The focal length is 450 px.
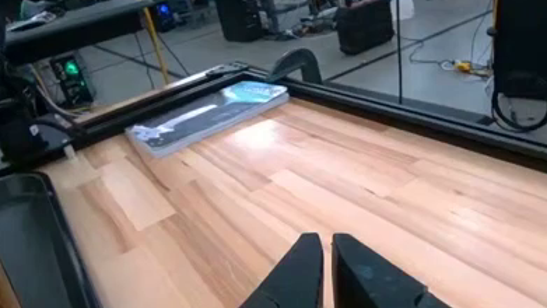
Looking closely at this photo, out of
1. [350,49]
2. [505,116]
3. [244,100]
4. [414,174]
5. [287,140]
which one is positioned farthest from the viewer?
[350,49]

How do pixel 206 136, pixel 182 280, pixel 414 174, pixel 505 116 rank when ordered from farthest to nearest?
pixel 505 116 → pixel 206 136 → pixel 414 174 → pixel 182 280

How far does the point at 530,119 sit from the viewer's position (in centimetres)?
219.1

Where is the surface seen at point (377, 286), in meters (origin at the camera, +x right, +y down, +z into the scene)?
(0.017, 0.022, 0.074)

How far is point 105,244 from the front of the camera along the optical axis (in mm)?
431

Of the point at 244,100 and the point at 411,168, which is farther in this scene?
the point at 244,100

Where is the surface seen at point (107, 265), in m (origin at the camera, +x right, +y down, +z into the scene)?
(-0.147, 0.099, 0.398)

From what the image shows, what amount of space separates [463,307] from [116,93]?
4.061 m

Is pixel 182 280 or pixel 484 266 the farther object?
pixel 182 280

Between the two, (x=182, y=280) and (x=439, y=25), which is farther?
(x=439, y=25)

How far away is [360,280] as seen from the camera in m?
0.077

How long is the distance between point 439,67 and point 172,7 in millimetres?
3261

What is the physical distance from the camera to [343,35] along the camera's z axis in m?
3.859

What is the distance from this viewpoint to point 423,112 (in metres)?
0.500

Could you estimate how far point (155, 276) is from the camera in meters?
0.368

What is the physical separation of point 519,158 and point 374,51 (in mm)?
3642

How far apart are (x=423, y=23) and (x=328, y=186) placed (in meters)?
4.367

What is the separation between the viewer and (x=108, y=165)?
0.609m

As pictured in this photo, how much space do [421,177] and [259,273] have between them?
177 mm

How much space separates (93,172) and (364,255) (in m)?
0.574

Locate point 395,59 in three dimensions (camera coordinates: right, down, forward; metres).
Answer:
(0.958, -0.739, 3.542)

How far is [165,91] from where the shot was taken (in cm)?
80.8

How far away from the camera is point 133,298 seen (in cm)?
34.9
